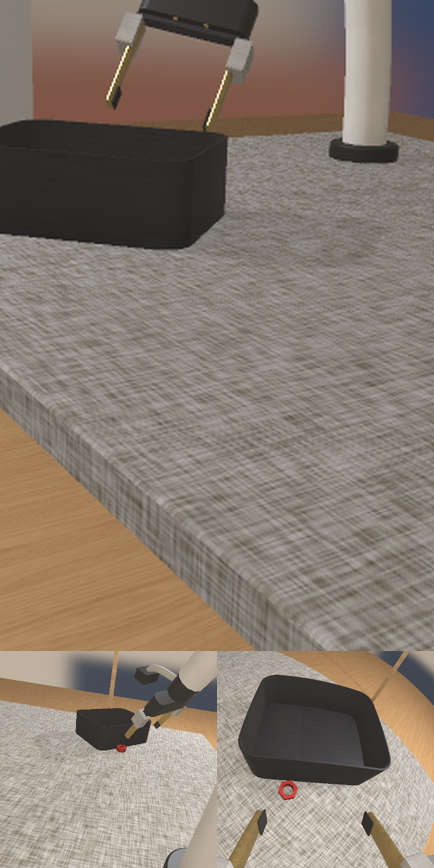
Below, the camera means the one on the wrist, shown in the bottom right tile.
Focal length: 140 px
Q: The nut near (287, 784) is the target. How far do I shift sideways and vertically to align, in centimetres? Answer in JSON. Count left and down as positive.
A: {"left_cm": 3.8, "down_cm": -0.4}
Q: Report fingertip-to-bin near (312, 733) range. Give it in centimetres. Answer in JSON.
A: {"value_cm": 17.3}
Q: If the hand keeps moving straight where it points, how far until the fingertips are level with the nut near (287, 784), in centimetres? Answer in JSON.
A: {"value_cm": 8.1}
